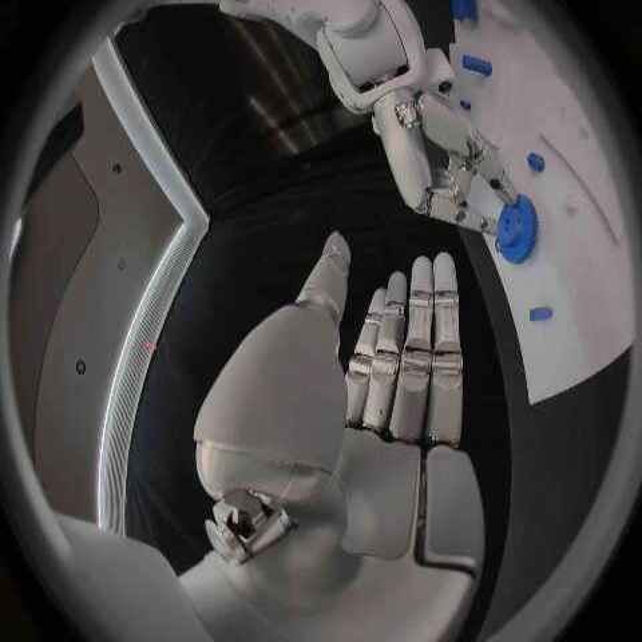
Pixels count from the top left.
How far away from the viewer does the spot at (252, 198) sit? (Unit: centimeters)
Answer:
approx. 131.2 cm
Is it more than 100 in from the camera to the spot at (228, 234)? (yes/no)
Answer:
no
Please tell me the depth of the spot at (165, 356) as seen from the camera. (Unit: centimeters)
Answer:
approx. 89.3 cm
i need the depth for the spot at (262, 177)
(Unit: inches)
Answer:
approx. 46.6 in
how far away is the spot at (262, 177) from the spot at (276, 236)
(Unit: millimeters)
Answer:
approx. 526 mm
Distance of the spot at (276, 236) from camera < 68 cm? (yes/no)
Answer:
no
